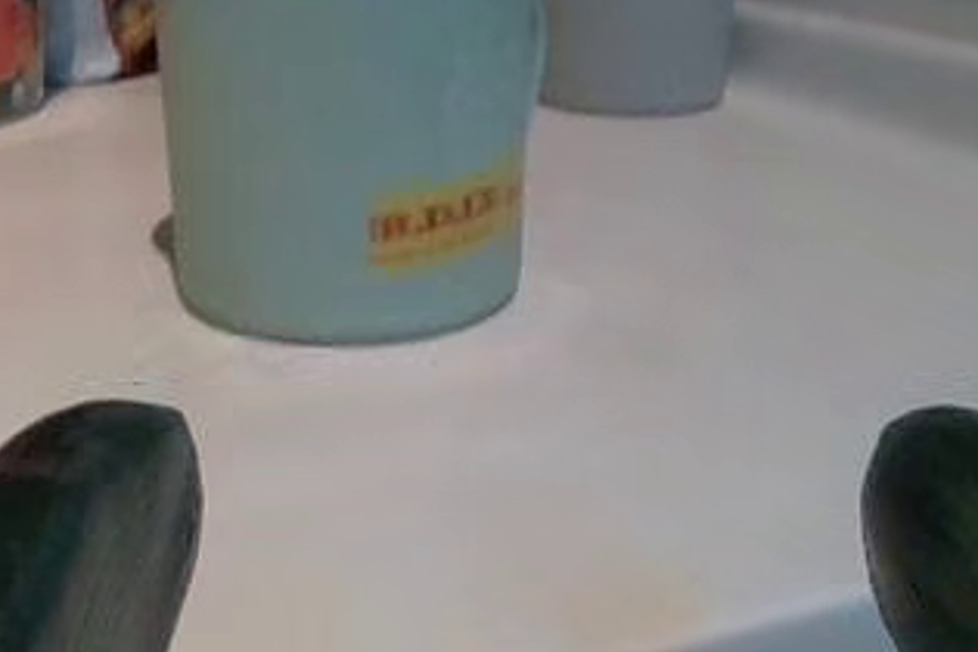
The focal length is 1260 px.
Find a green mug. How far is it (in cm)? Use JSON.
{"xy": [352, 63], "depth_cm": 24.3}
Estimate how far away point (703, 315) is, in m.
0.28
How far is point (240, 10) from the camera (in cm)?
24.0
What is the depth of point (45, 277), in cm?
29.9
